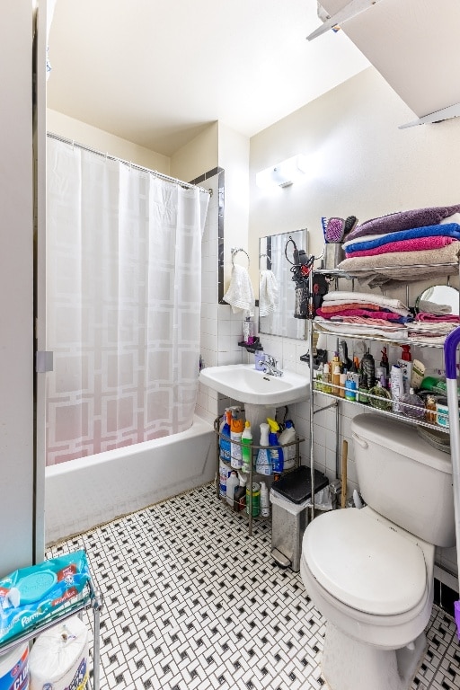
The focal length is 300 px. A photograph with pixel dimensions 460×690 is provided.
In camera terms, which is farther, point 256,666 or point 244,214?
point 244,214

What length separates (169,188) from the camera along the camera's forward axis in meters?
1.97

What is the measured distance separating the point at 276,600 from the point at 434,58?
2.14 meters

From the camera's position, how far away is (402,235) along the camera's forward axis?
1.12 meters

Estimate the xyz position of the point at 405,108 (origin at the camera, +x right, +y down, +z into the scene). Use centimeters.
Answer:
(79, -107, 137)

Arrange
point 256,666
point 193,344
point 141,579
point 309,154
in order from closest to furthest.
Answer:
point 256,666 → point 141,579 → point 309,154 → point 193,344

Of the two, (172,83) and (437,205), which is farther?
(172,83)

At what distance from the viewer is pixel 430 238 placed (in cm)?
105

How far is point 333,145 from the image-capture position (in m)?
1.66

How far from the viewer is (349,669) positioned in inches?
39.6

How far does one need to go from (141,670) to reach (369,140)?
242 centimetres

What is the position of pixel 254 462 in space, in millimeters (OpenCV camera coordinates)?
(147, 698, 1810)

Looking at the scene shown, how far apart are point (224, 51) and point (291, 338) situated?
151cm

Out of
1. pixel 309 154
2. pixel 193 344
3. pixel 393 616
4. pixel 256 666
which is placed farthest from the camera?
pixel 193 344

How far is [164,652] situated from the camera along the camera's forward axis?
3.72 ft

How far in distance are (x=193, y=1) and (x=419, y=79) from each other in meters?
0.94

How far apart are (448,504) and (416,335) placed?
0.61 metres

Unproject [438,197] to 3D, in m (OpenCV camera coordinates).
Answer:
(0.88, -0.62, 1.29)

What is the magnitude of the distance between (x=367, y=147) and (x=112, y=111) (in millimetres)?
1579

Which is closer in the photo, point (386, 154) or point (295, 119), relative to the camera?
point (386, 154)

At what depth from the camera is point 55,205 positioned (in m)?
1.56

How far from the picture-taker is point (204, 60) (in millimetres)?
1522

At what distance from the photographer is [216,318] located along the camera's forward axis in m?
2.18
